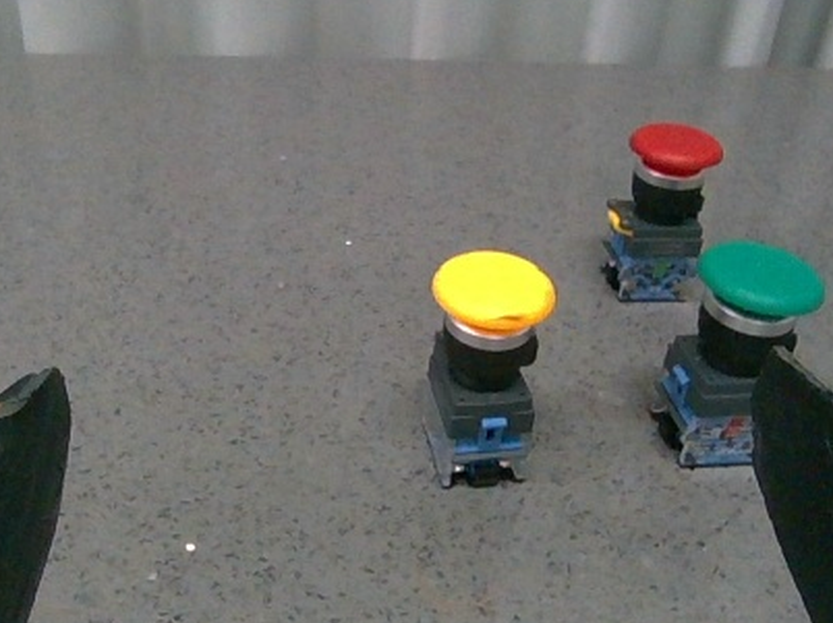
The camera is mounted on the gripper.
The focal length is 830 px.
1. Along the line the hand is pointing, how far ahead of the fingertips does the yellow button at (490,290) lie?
Ignoring sideways offset, the yellow button at (490,290) is ahead of the fingertips along the gripper's axis by 5.2 in.
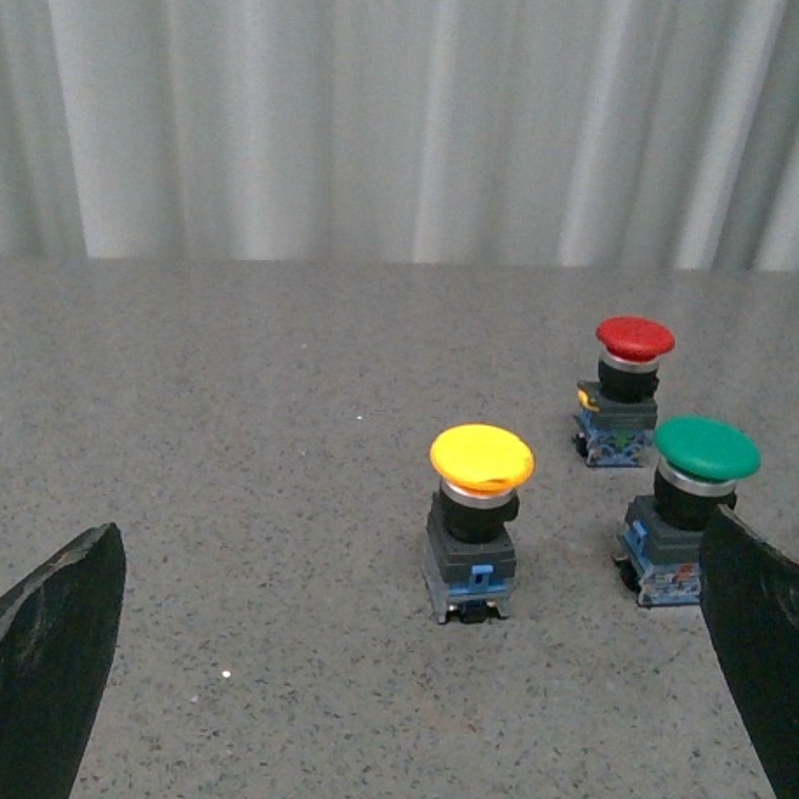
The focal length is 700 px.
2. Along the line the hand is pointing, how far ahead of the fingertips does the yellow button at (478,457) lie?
Ignoring sideways offset, the yellow button at (478,457) is ahead of the fingertips along the gripper's axis by 5.2 in.
